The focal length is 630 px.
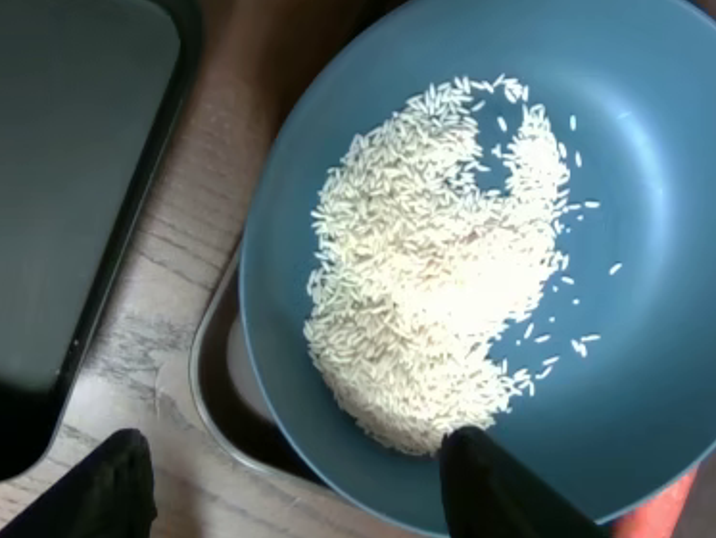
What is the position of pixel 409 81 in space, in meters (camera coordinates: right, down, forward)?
(0.019, -0.070, 0.231)

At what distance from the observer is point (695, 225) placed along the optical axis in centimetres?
25.6

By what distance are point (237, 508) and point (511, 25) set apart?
22.1 cm

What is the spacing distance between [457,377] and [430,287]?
41mm

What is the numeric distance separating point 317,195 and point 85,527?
0.179m

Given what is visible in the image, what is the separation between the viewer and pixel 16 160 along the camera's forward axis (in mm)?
217

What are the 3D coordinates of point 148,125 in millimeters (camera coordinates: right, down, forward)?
(-78, -53, 224)

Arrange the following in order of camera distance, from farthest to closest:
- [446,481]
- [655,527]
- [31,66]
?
[655,527], [31,66], [446,481]

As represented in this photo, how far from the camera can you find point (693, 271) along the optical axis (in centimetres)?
26.1

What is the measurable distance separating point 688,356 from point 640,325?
0.070 ft

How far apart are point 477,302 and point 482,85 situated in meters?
0.086

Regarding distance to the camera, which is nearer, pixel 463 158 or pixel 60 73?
pixel 60 73

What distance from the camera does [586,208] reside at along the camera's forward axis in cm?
26.3

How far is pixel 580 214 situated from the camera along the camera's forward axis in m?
0.263

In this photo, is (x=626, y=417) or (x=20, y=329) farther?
(x=626, y=417)

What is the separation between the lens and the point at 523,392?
0.277 meters

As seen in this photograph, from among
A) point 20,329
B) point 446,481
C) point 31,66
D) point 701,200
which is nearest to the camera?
point 446,481

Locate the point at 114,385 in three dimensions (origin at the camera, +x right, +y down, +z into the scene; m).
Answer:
(-0.099, 0.047, 0.246)

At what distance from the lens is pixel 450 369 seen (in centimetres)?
26.2

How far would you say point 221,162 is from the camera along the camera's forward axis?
0.768 ft

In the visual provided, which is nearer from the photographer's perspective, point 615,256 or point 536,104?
point 536,104

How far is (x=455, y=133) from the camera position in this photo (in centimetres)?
24.3

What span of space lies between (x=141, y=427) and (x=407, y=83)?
0.173m
